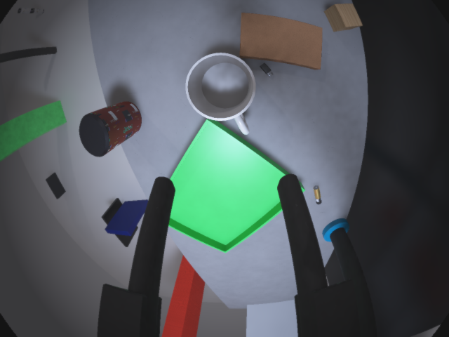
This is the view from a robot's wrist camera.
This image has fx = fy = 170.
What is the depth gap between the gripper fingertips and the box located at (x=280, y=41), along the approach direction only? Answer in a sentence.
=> In the gripper's forward direction, the gap from the tips to the box located at (x=280, y=41) measures 19.8 cm.
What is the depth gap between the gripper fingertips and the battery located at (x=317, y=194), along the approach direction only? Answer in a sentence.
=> In the gripper's forward direction, the gap from the tips to the battery located at (x=317, y=194) measures 11.8 cm.
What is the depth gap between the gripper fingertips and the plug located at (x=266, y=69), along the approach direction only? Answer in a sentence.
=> In the gripper's forward direction, the gap from the tips to the plug located at (x=266, y=69) measures 20.0 cm.
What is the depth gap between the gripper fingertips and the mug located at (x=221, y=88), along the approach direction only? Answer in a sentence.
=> In the gripper's forward direction, the gap from the tips to the mug located at (x=221, y=88) measures 20.1 cm.
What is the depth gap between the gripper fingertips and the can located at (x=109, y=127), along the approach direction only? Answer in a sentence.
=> In the gripper's forward direction, the gap from the tips to the can located at (x=109, y=127) measures 11.3 cm.
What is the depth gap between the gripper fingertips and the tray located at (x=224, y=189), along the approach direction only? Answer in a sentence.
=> In the gripper's forward direction, the gap from the tips to the tray located at (x=224, y=189) measures 14.7 cm.
